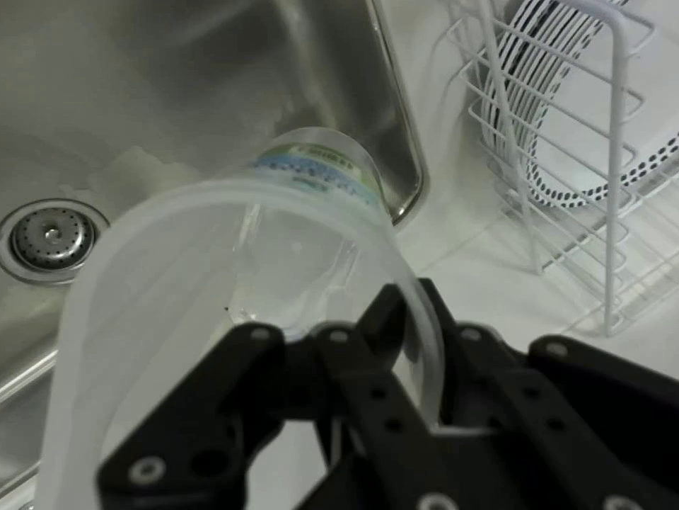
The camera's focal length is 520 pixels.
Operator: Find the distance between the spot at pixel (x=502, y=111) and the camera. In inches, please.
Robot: About 18.2 in.
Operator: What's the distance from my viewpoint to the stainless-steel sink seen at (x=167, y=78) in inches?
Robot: Around 18.9 in.
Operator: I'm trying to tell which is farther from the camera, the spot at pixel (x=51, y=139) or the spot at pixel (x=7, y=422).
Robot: The spot at pixel (x=7, y=422), I'd say.
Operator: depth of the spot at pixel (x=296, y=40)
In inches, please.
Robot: 19.9 in or so.
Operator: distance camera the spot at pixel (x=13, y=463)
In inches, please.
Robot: Depth: 24.3 in.
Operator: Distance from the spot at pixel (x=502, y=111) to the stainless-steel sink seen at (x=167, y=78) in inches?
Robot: ~12.1 in
